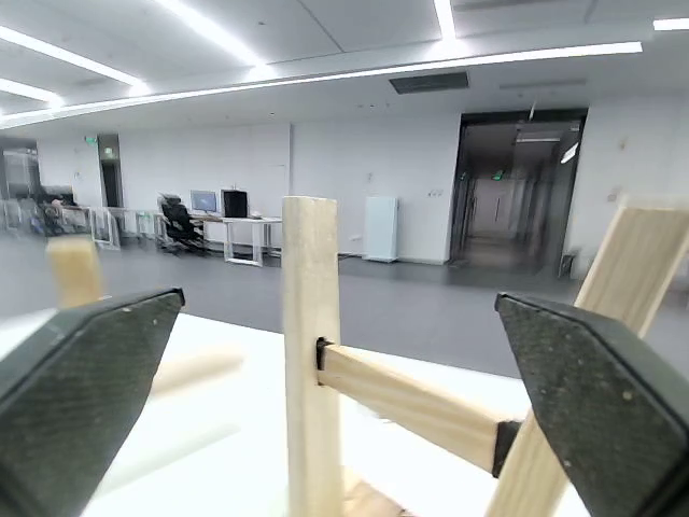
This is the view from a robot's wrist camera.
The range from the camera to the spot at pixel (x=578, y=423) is 2.5 inches.
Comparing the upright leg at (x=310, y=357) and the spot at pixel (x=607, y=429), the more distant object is the upright leg at (x=310, y=357).
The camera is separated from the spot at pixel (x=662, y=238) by 3.8 inches.
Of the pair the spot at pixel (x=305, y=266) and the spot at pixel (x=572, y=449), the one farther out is the spot at pixel (x=305, y=266).
